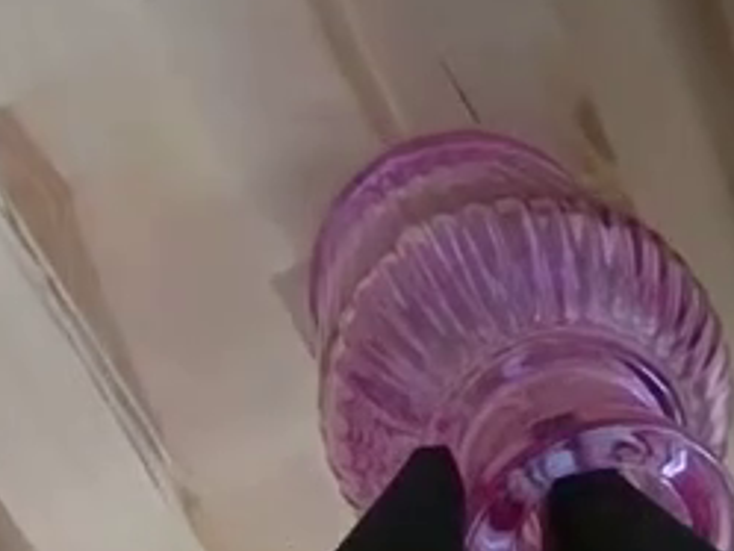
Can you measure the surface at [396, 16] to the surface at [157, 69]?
55 mm
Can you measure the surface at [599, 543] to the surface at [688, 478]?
29 mm
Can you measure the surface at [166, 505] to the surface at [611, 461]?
171 mm
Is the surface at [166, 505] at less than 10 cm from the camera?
no
